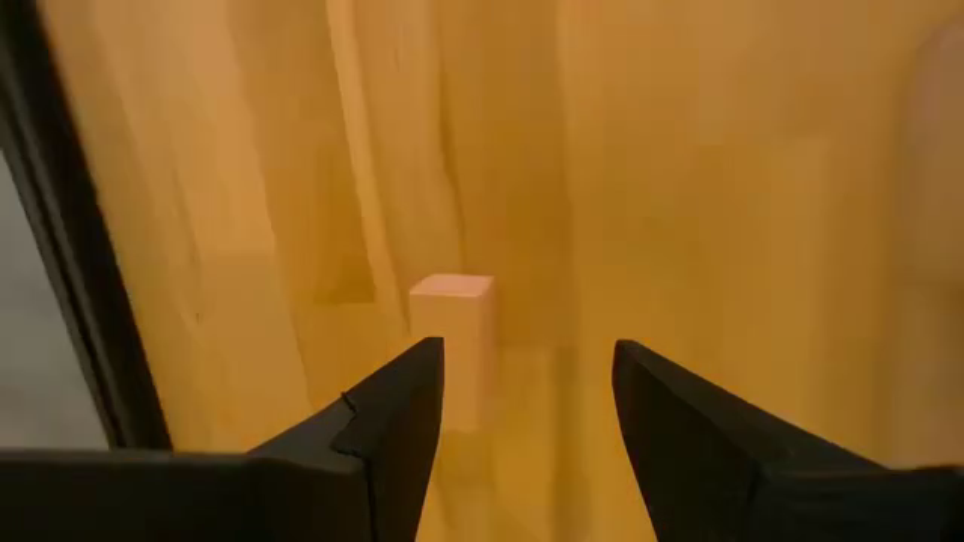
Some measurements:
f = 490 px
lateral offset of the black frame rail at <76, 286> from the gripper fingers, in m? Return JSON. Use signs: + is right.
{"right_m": -0.225}
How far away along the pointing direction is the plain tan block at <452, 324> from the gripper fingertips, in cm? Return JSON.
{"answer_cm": 7.5}
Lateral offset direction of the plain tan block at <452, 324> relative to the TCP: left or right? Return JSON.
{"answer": "left"}
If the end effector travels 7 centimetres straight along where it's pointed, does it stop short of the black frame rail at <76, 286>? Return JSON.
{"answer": true}
